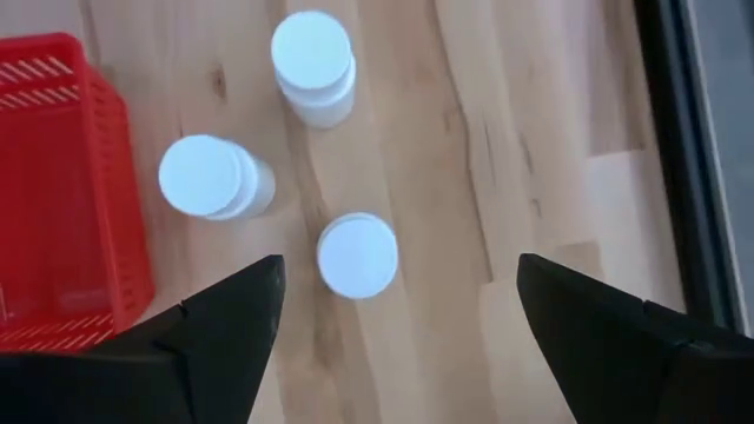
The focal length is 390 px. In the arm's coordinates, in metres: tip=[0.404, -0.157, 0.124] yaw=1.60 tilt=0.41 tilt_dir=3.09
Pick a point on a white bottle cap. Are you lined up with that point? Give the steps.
White bottle cap: pixel (357, 247)
Spot straight below the gripper: (393, 256)
Gap right in the image: about -0.016 m
Gap up in the image: about 0.004 m
Image right, in the arm's axes = (cos(yaw), sin(yaw)) = (cos(1.60), sin(1.60)) = (-0.029, 1.000)
Image up, in the arm's axes = (-sin(yaw), cos(yaw)) = (-1.000, -0.029)
Move = gap right * image right + gap up * image up = -0.016 * (-0.029, 1.000) + 0.004 * (-1.000, -0.029) = (-0.004, -0.016) m
Target = tip + move = (0.404, -0.157) + (-0.004, -0.016) = (0.400, -0.173) m
Distance to move = sqrt((-0.004)^2 + (-0.016)^2) = 0.016 m
Lined up (within 0.02 m)? 0.016 < 0.02, so yes
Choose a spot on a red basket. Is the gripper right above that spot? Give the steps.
Red basket: pixel (77, 290)
Spot straight below the gripper: (393, 256)
Gap right in the image: about -0.187 m
Gap up in the image: about -0.027 m
Image right, in the arm's axes = (cos(yaw), sin(yaw)) = (cos(1.60), sin(1.60)) = (-0.029, 1.000)
Image up, in the arm's axes = (-sin(yaw), cos(yaw)) = (-1.000, -0.029)
Move = gap right * image right + gap up * image up = -0.187 * (-0.029, 1.000) + (-0.027) * (-1.000, -0.029) = (0.032, -0.186) m
Target = tip + move = (0.404, -0.157) + (0.032, -0.186) = (0.436, -0.343) m
Distance to move = sqrt(0.032^2 + (-0.186)^2) = 0.189 m
Lined up (within 0.02 m)? 0.189 >= 0.02, so no
